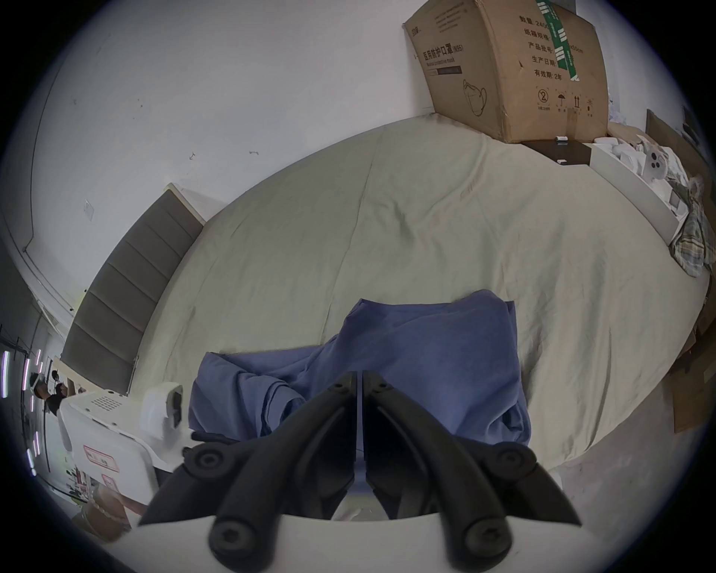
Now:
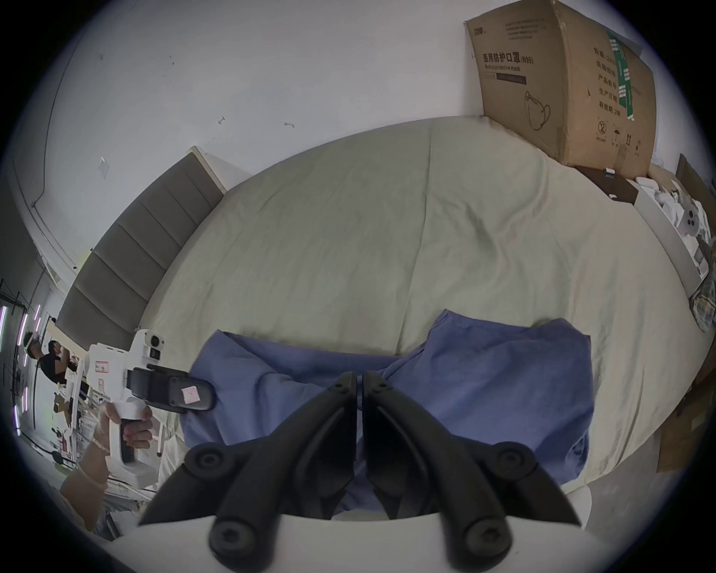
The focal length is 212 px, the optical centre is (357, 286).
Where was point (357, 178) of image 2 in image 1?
[308, 196]
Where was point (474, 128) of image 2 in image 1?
[422, 127]
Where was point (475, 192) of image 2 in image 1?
[406, 189]
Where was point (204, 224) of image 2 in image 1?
[187, 256]
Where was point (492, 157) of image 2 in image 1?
[431, 152]
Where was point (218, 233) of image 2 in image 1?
[198, 263]
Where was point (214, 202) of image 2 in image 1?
[195, 233]
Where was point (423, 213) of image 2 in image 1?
[356, 218]
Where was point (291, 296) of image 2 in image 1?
[250, 308]
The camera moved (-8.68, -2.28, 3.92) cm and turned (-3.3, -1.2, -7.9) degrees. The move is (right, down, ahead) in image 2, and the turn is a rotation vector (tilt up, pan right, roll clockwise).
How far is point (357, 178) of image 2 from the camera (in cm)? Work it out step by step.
Match in image 1: (308, 196)
Lens distortion: too large to triangulate
Estimated depth ≈ 48.7 cm
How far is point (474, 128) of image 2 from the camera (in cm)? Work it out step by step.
Match in image 1: (422, 127)
Lens distortion: too large to triangulate
Estimated depth ≈ 54.2 cm
